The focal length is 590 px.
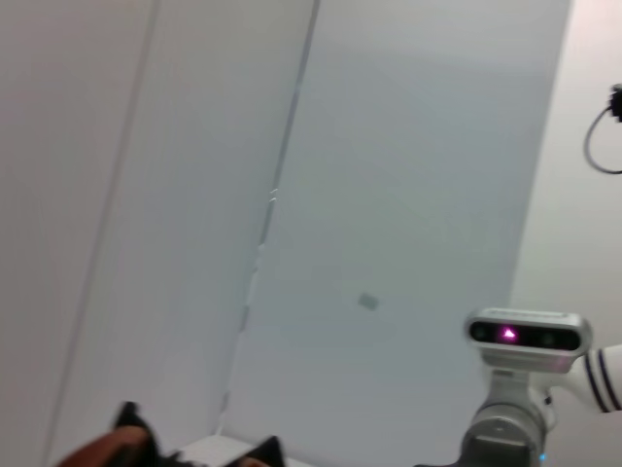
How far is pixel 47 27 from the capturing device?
0.49m

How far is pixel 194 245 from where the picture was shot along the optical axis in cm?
79.1

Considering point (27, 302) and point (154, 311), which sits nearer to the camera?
point (27, 302)

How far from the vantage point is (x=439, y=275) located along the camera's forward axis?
89.3cm

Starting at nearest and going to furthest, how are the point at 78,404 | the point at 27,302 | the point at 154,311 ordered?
1. the point at 27,302
2. the point at 78,404
3. the point at 154,311

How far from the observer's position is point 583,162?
3.349 feet

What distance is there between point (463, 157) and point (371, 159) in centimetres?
13.8

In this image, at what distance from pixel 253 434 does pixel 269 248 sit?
0.30m

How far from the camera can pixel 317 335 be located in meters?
0.94

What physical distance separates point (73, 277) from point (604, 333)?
106.1 centimetres

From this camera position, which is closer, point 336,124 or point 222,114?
point 222,114

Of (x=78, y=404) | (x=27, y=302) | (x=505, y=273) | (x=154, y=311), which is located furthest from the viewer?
(x=505, y=273)

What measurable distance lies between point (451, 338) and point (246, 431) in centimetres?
36.3

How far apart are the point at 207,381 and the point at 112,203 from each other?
0.39 m

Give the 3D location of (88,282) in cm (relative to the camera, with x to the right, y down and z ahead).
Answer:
(-22.1, 4.8, 61.1)

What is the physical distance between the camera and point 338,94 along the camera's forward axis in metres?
0.95

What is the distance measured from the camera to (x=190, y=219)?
765 millimetres

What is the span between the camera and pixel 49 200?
0.54 m

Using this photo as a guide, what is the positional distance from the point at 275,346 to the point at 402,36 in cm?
53.1

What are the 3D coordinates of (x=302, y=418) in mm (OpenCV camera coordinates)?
(-3, 290, 942)

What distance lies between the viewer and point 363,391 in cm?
91.7

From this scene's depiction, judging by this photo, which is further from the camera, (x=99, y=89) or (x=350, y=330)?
(x=350, y=330)

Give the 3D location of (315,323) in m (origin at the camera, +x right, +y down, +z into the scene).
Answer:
(0.017, 0.140, 0.946)
